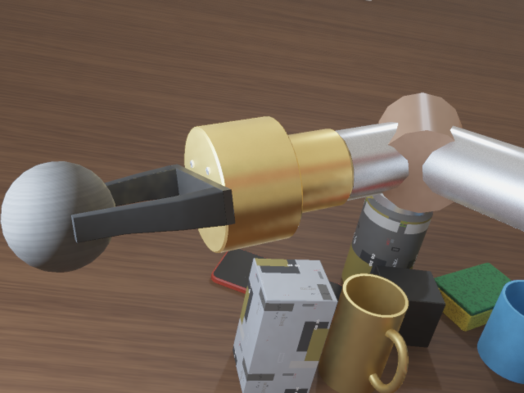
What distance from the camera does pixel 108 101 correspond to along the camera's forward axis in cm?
124.9

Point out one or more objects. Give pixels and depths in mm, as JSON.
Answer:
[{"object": "box", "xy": [282, 325], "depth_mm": 685}, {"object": "sponge", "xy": [471, 294], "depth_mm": 901}]

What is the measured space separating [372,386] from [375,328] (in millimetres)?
89

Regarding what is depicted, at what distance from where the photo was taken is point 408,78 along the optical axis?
165.7 centimetres

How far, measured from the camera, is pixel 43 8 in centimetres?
158.5

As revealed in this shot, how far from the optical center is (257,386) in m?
0.724

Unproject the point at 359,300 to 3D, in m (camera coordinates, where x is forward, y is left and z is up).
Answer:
(0.772, -0.106, -0.113)

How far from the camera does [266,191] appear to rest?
433mm

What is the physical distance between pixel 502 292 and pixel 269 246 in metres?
0.304

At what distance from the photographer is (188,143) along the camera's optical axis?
47.5 cm

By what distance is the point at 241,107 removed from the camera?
133.4 centimetres

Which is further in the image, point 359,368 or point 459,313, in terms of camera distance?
point 459,313

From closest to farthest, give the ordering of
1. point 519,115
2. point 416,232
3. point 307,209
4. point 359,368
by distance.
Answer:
1. point 307,209
2. point 359,368
3. point 416,232
4. point 519,115

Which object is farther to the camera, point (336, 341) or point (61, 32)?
point (61, 32)

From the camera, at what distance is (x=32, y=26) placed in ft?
4.854

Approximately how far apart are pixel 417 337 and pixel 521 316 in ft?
0.389

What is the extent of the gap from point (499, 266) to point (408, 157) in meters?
0.611

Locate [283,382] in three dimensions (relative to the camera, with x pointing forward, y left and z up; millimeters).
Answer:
(729, -22, -191)
